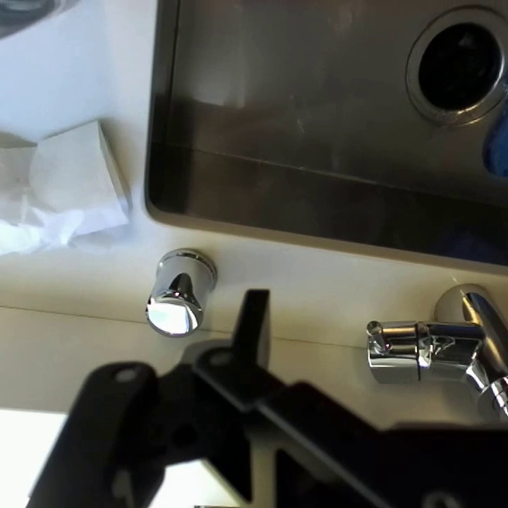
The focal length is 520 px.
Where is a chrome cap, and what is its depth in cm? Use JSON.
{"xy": [180, 293], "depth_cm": 36.5}
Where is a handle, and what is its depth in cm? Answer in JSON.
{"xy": [380, 341], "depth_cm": 38.8}
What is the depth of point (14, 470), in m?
0.375
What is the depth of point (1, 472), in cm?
37.3
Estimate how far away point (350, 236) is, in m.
0.478
